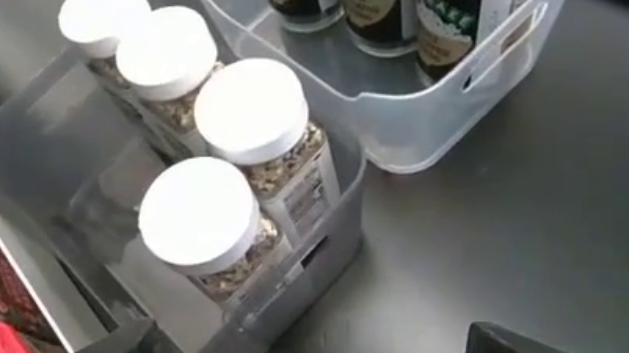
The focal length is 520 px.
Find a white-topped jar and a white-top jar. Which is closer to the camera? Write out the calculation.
White-topped jar: pixel (165, 55), depth ≈ 23.6 cm
White-top jar: pixel (207, 232), depth ≈ 19.3 cm
Depths: 19.3 < 23.6
Closer: white-top jar
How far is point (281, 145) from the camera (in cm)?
20.3
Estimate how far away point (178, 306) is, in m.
0.312
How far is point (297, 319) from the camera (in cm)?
28.6
